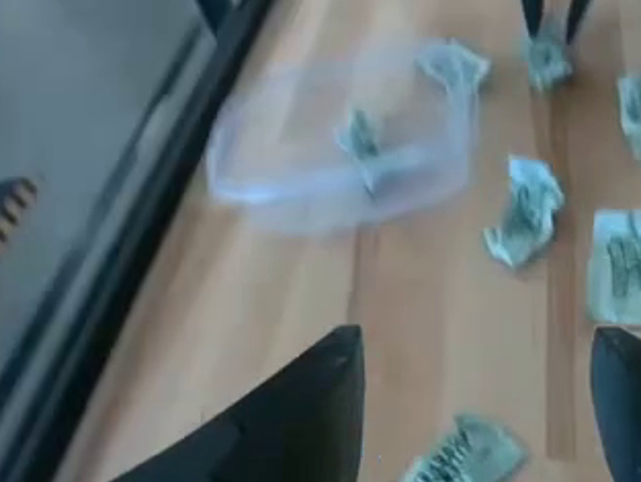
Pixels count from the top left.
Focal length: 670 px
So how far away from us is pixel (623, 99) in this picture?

13.1 in

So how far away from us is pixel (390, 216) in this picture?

14.0 in

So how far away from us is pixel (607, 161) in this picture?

12.7 in

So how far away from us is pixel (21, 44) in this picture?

121.2 in

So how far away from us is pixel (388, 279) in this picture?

13.0 in

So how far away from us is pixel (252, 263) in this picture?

14.7 in

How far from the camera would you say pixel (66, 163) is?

90.0 in

